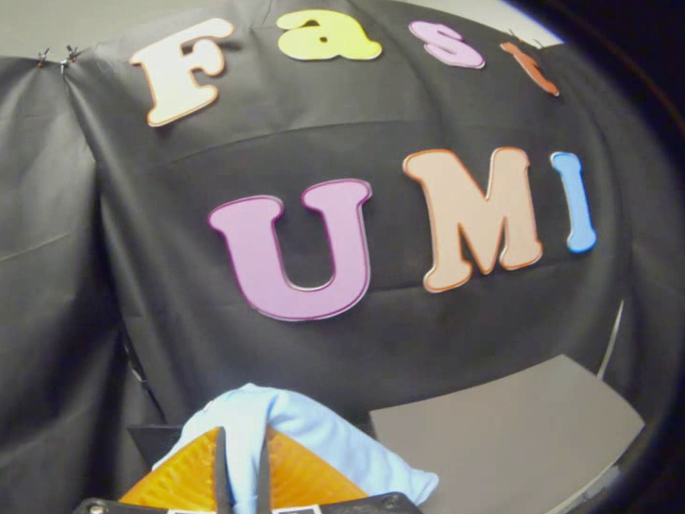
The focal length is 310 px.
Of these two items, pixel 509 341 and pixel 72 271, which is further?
pixel 509 341

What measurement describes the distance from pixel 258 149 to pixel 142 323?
46.8 cm

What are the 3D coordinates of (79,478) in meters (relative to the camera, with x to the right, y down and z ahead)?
(-0.449, 0.470, 0.262)

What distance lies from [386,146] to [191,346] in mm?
645

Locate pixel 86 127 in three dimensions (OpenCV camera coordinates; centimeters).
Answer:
(-53.4, -38.5, 47.1)

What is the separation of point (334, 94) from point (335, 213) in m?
0.279

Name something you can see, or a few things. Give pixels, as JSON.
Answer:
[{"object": "pale blue cloth", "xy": [323, 439]}]

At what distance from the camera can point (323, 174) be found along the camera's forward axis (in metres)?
0.562

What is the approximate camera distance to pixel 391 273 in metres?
0.616

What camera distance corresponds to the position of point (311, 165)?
1.834 feet

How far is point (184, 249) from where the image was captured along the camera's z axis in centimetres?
59.7

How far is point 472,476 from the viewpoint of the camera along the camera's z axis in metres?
0.240

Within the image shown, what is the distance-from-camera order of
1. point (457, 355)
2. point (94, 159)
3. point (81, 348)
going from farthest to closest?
1. point (457, 355)
2. point (94, 159)
3. point (81, 348)

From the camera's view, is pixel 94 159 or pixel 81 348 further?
pixel 94 159

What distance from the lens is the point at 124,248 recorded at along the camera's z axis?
514 millimetres

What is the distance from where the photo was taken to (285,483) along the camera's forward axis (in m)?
0.075

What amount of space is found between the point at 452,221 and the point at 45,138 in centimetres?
86.5

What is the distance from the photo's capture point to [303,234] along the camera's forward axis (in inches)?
23.31
